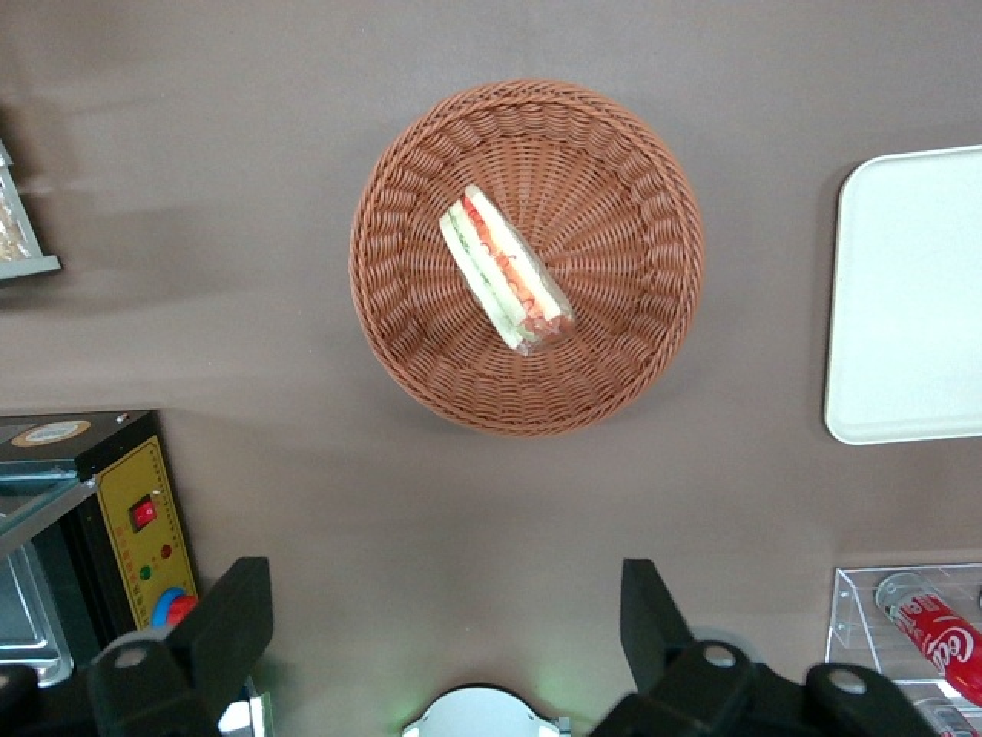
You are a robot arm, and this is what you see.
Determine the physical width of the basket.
approx. 289 mm
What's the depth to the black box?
approx. 547 mm
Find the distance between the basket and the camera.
approx. 490 mm
